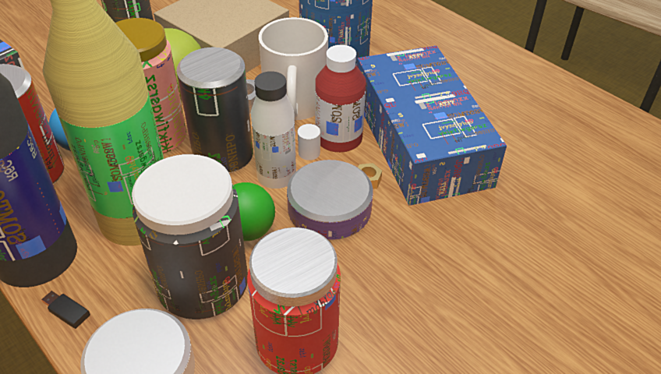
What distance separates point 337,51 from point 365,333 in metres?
0.285

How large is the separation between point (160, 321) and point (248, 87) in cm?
34.4

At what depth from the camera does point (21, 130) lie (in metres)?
0.516

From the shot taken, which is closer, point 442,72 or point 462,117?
point 462,117

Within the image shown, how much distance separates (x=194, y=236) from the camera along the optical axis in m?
0.503

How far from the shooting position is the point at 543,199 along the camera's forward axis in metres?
0.688

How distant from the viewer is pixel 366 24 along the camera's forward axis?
775 mm

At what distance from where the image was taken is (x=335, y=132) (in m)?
0.715

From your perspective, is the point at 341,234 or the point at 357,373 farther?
the point at 341,234

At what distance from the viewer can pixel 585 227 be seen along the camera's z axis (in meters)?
0.662

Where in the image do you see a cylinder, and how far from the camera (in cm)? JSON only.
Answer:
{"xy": [309, 142], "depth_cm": 70.6}

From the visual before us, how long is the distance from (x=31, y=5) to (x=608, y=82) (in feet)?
6.465

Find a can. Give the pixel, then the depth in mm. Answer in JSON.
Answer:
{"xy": [217, 106], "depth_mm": 638}

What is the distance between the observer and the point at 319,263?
18.92 inches

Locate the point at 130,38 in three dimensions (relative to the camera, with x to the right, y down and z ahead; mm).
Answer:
(-195, -145, 645)

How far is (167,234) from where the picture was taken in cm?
50.2

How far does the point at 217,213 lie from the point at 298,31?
13.40 inches

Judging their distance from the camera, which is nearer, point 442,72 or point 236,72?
point 236,72

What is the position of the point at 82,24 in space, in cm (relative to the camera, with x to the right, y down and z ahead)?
(-18.4, -12.0, 48.9)
